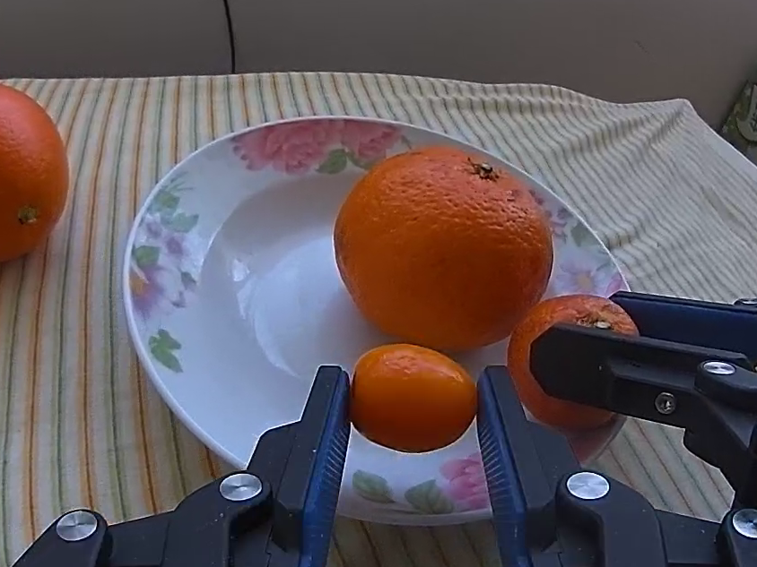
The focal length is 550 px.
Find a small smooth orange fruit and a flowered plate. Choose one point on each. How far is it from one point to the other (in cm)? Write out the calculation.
Small smooth orange fruit: at (412, 399), depth ≈ 10.5 cm
Flowered plate: at (237, 302), depth ≈ 17.6 cm
Offset in the image plane ≈ 5.9 cm
Depth offset = 17.6 - 10.5 = 7.1 cm
Total distance = sqrt(offset in the image plane^2 + depth offset^2) = sqrt(5.9^2 + 7.1^2) = 9.2 cm
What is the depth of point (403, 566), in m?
0.132
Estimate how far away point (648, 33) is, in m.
0.621
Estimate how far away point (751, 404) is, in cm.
8.2
